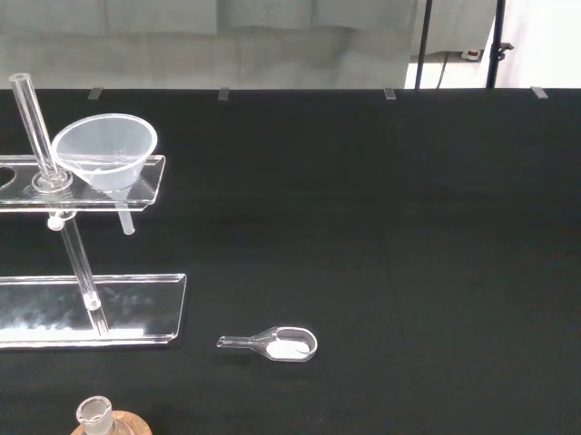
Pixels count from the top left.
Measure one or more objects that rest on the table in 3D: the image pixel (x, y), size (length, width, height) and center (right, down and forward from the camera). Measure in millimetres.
- clear plastic scoop: [275, 343], [105, 30, 16], [-25, 135, 592] mm

